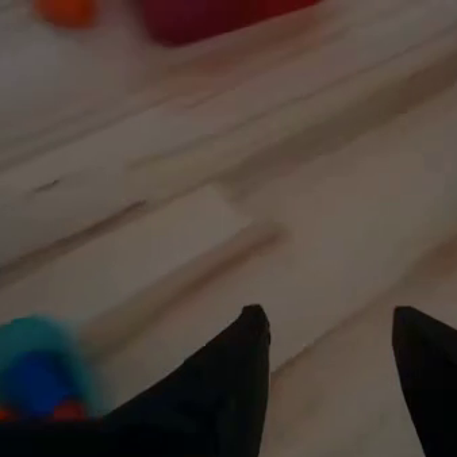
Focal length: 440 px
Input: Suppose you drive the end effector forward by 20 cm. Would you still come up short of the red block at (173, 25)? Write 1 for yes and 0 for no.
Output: 1
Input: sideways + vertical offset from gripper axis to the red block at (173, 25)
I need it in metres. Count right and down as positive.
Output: (-0.099, -0.099)
